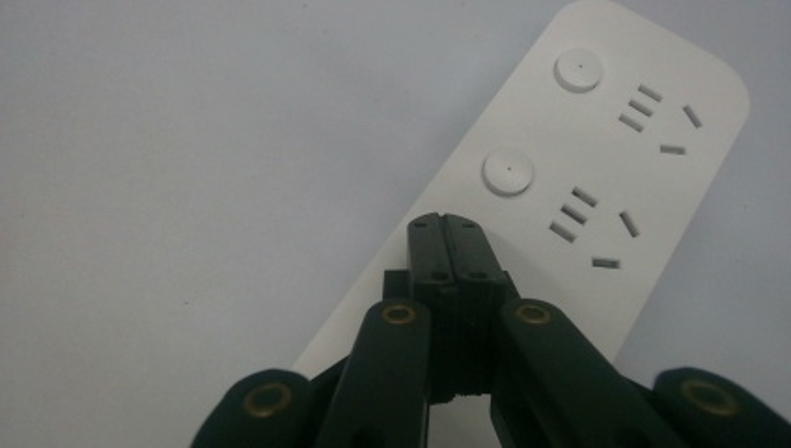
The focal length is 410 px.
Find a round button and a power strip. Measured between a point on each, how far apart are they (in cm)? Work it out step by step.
Round button: at (577, 64), depth ≈ 12.2 cm
Power strip: at (577, 172), depth ≈ 11.5 cm
Gap across the image ≈ 3.4 cm
Depth gap = 12.2 - 11.5 = 0.7 cm
Total distance = √(gap across the image² + depth gap²) = √(3.4² + 0.7²) = 3.5 cm
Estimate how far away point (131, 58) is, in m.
0.16
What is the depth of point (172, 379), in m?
0.13
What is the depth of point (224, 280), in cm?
13.7
